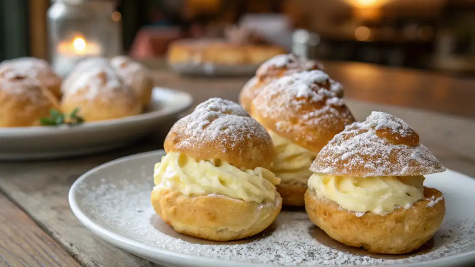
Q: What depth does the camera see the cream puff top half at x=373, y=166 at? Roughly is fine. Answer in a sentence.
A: It's about 402 millimetres away.
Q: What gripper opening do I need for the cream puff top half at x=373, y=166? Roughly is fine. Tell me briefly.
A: Somewhere near 67 millimetres.
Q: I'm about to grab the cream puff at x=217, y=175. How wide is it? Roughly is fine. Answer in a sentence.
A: It measures about 65 millimetres.
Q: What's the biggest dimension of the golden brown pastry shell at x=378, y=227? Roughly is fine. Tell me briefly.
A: About 68 millimetres, I think.
